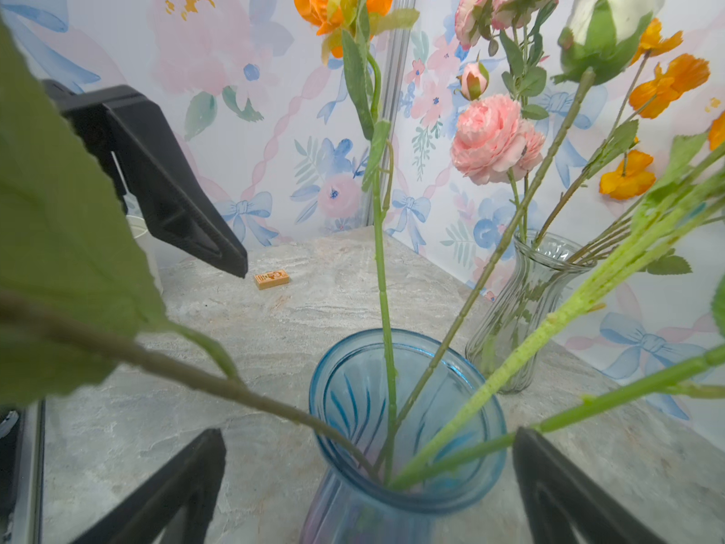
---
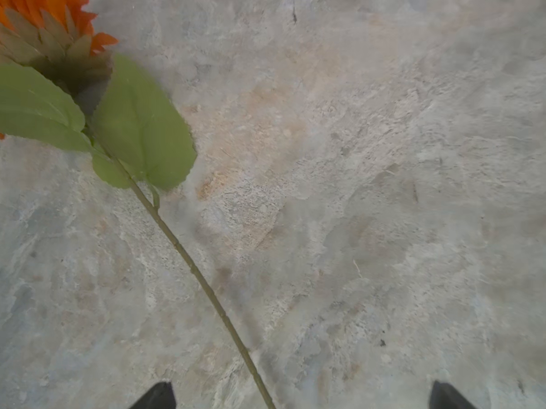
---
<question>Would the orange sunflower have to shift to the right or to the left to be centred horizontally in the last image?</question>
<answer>Right.</answer>
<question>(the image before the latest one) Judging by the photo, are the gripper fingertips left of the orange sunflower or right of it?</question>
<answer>Left.</answer>
